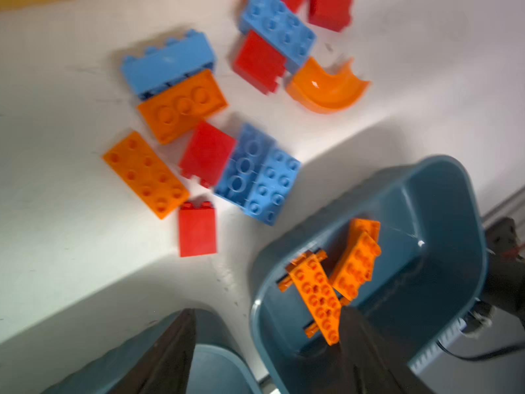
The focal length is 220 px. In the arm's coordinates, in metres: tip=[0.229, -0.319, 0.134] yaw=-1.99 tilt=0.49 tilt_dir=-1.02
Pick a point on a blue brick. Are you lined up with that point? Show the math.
Blue brick: pixel (168, 64)
Going straight down, the gripper lands at: (230, 241)
Offset right in the image ≈ -0.046 m
Offset up in the image ≈ 0.134 m
Image right, in the arm's axes = (cos(yaw), sin(yaw)) = (cos(-1.99), sin(-1.99)) = (-0.407, -0.913)
Image up, in the arm's axes = (-sin(yaw), cos(yaw)) = (0.913, -0.407)
Move = offset right * image right + offset up * image up = -0.046 * (-0.407, -0.913) + 0.134 * (0.913, -0.407) = (0.141, -0.013) m
New position = tip + move = (0.229, -0.319) + (0.141, -0.013) = (0.370, -0.332) m
Length of the move = sqrt(0.141^2 + (-0.013)^2) = 0.142 m
Lined up (within 0.02 m)? 0.142 >= 0.02, so no
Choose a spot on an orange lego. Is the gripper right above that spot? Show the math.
Orange lego: pixel (131, 158)
Going straight down, the gripper lands at: (230, 241)
Offset right in the image ≈ -0.078 m
Offset up in the image ≈ 0.072 m
Image right, in the arm's axes = (cos(yaw), sin(yaw)) = (cos(-1.99), sin(-1.99)) = (-0.407, -0.913)
Image up, in the arm's axes = (-sin(yaw), cos(yaw)) = (0.913, -0.407)
Move = offset right * image right + offset up * image up = -0.078 * (-0.407, -0.913) + 0.072 * (0.913, -0.407) = (0.097, 0.042) m
New position = tip + move = (0.229, -0.319) + (0.097, 0.042) = (0.326, -0.277) m
Length of the move = sqrt(0.097^2 + 0.042^2) = 0.106 m
Lined up (within 0.02 m)? 0.106 >= 0.02, so no
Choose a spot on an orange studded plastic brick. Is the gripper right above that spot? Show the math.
Orange studded plastic brick: pixel (351, 273)
Going straight down, the gripper lands at: (230, 241)
Offset right in the image ≈ 0.119 m
Offset up in the image ≈ -0.033 m
Image right, in the arm's axes = (cos(yaw), sin(yaw)) = (cos(-1.99), sin(-1.99)) = (-0.407, -0.913)
Image up, in the arm's axes = (-sin(yaw), cos(yaw)) = (0.913, -0.407)
Move = offset right * image right + offset up * image up = 0.119 * (-0.407, -0.913) + (-0.033) * (0.913, -0.407) = (-0.079, -0.095) m
New position = tip + move = (0.229, -0.319) + (-0.079, -0.095) = (0.150, -0.414) m
Length of the move = sqrt((-0.079)^2 + (-0.095)^2) = 0.124 m
Lined up (within 0.02 m)? 0.124 >= 0.02, so no
